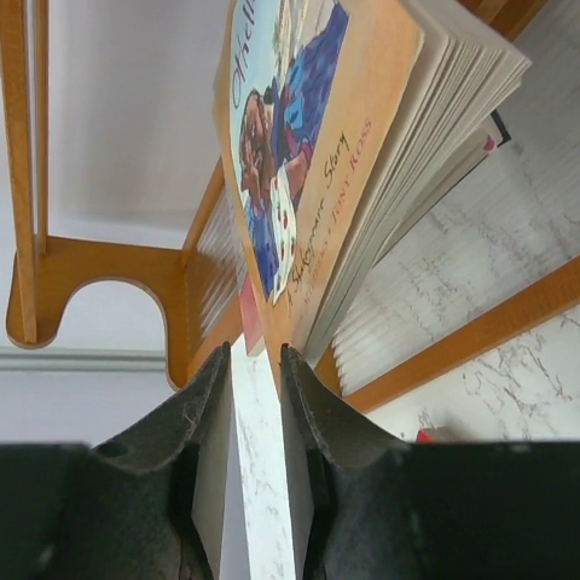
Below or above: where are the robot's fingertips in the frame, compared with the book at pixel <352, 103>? In the frame, the robot's fingertips are below the book at pixel <352, 103>.
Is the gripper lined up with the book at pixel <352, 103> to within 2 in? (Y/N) N
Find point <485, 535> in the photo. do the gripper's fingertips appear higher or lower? In the photo, the gripper's fingertips appear higher than point <485, 535>.
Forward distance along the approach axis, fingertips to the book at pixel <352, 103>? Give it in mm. Around 21 mm to go.
